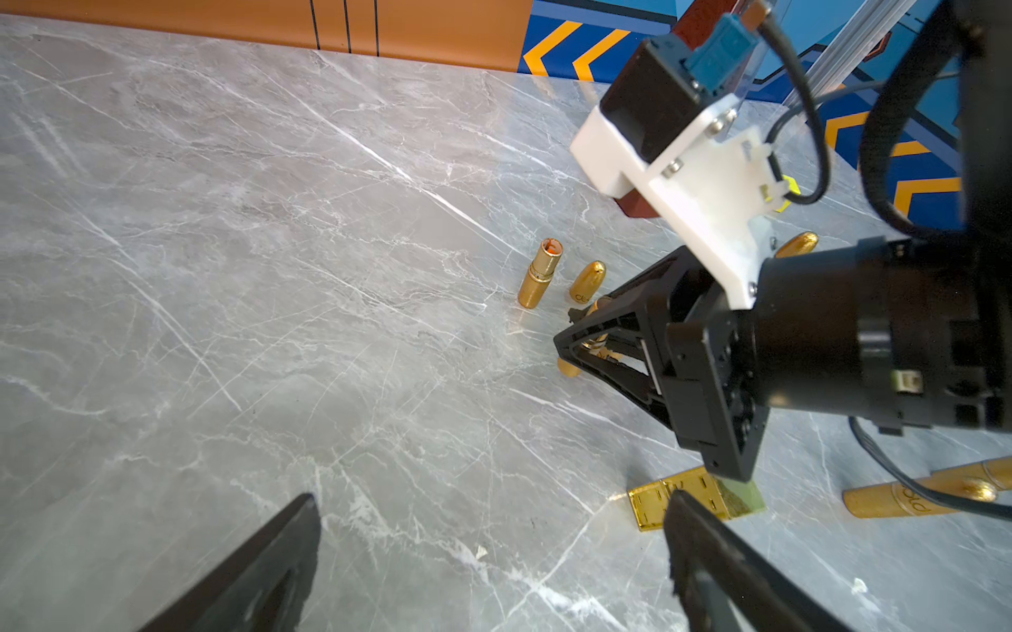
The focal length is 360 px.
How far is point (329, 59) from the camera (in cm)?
41.6
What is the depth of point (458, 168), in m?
0.361
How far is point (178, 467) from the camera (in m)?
0.185
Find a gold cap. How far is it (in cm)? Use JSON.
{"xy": [587, 283], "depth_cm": 28.6}
